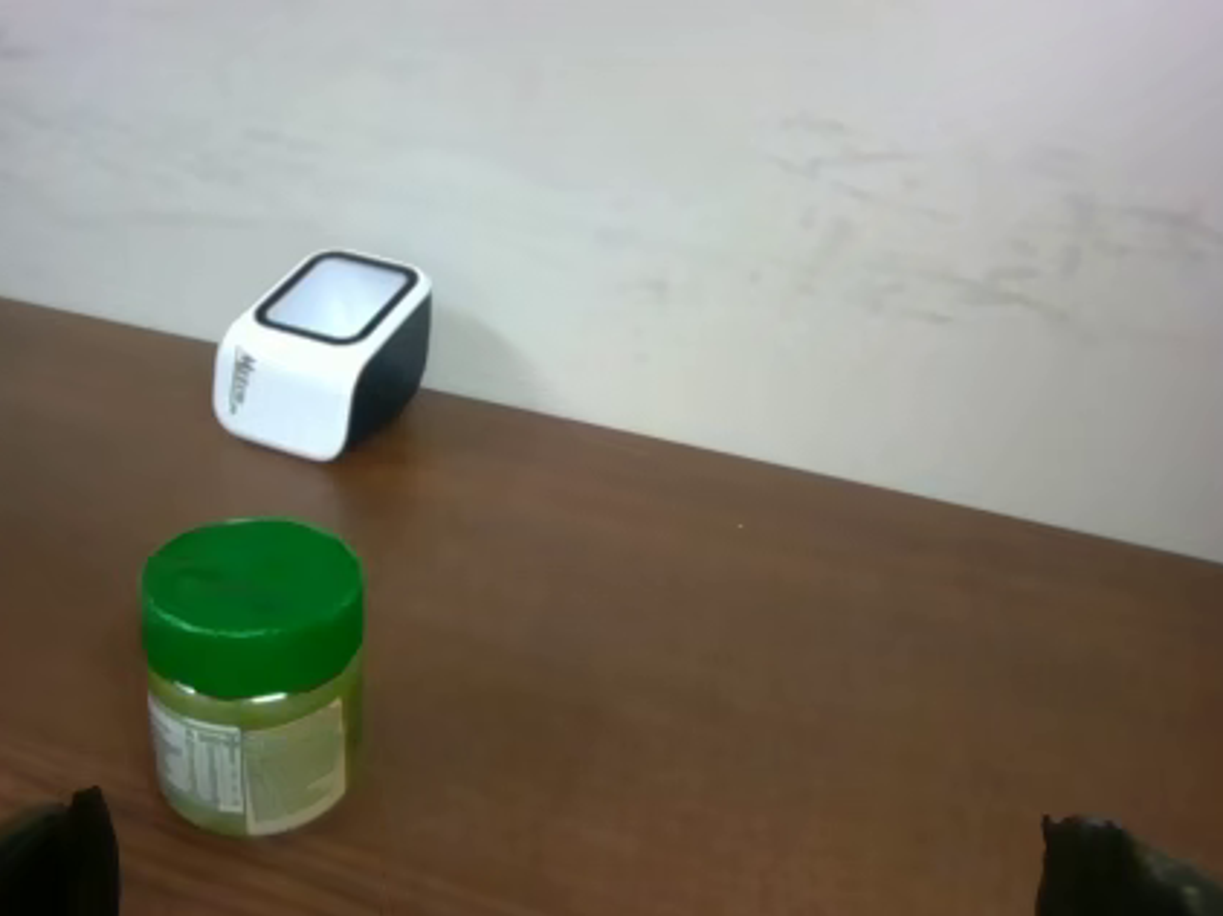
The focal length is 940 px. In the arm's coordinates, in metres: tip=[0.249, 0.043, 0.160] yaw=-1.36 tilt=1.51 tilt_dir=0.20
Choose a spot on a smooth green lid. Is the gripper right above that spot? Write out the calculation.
Smooth green lid: at (253, 584)
Going straight down, the gripper lands: below the image
Offset right in the image ≈ -0.081 m
Offset up in the image ≈ 0.170 m
Image right, in the arm's axes = (cos(yaw), sin(yaw)) = (cos(-1.36), sin(-1.36)) = (0.209, -0.978)
Image up, in the arm's axes = (-sin(yaw), cos(yaw)) = (0.978, 0.209)
Move = offset right · image right + offset up · image up = -0.081 · (0.209, -0.978) + 0.170 · (0.978, 0.209) = (0.149, 0.115) m
Goal = tip + move = (0.249, 0.043) + (0.149, 0.115) = (0.398, 0.158) m
Length of the move = √(0.149² + 0.115²) = 0.188 m
Lined up (within 0.02 m)? 0.188 ≥ 0.02, so no
